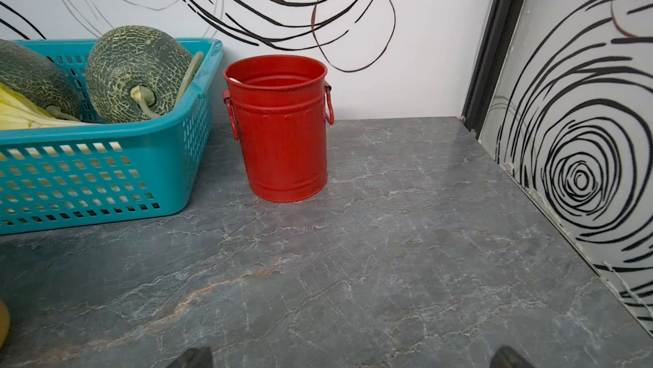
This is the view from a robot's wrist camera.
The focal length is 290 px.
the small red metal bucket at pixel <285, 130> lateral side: left
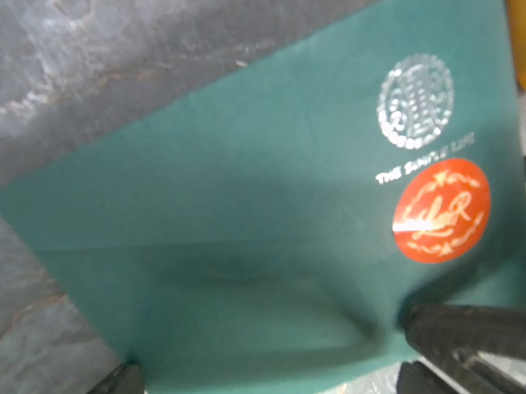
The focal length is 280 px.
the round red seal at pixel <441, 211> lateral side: right
